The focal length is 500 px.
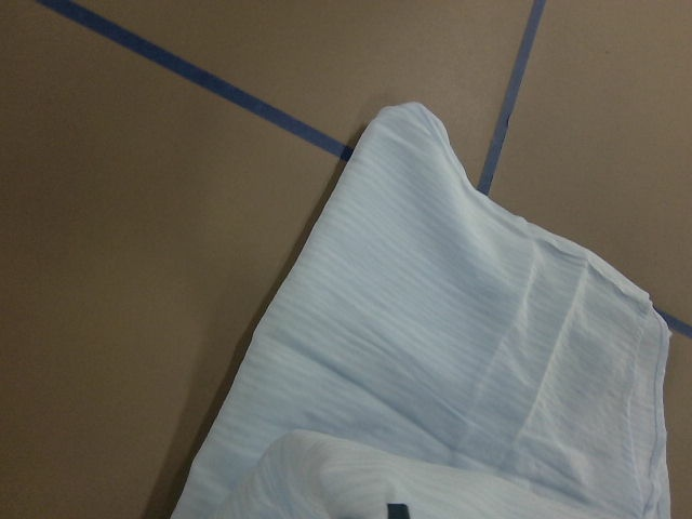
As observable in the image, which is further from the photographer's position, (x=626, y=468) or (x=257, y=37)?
(x=626, y=468)

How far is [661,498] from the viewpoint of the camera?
0.386m

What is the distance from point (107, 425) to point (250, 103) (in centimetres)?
20.3

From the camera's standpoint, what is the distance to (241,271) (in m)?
0.301

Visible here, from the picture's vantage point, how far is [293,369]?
294 millimetres

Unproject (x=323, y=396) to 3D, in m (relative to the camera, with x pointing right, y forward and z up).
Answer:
(-0.013, 0.298, -0.079)

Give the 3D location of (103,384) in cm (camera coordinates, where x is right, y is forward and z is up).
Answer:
(-13.2, 27.2, -6.6)

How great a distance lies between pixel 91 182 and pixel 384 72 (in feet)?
0.655

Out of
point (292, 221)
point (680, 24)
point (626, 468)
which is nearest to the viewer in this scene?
point (292, 221)

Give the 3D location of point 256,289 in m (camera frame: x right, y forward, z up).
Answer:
(-0.054, 0.303, -0.016)

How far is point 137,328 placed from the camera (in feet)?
0.919

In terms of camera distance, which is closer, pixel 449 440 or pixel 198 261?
pixel 198 261

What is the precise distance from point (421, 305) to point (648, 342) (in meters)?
0.201

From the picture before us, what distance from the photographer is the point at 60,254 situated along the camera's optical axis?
27.0 cm

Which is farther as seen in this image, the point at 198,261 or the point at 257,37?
the point at 257,37

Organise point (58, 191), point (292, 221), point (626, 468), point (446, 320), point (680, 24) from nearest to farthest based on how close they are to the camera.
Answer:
1. point (58, 191)
2. point (292, 221)
3. point (446, 320)
4. point (626, 468)
5. point (680, 24)

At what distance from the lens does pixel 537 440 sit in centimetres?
35.7

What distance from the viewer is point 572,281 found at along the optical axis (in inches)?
14.87

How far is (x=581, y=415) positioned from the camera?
1.218 feet

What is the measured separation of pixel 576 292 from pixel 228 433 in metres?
0.267

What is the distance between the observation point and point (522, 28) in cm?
38.9

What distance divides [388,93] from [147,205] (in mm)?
175

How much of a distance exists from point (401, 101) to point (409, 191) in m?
0.064
